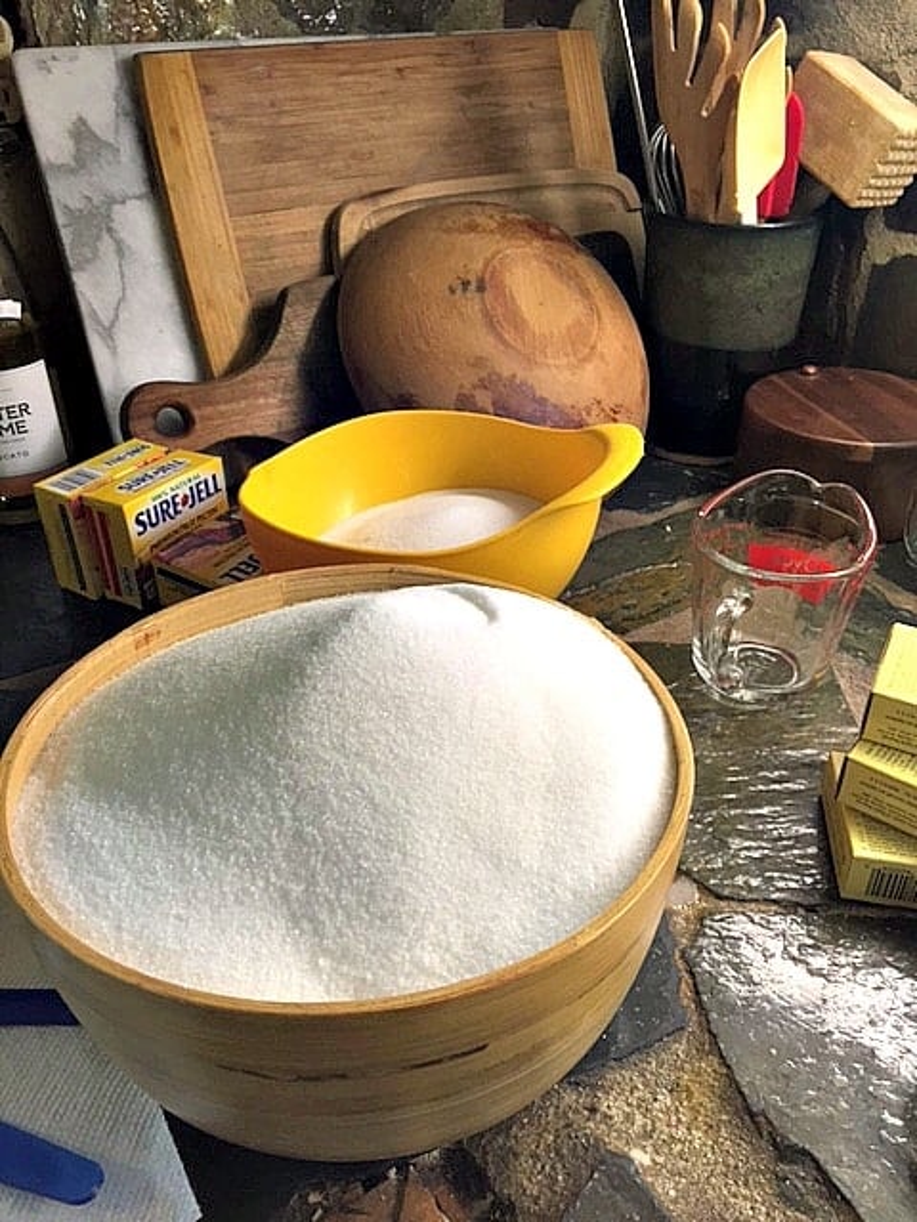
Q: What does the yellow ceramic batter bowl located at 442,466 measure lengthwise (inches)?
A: 9.1
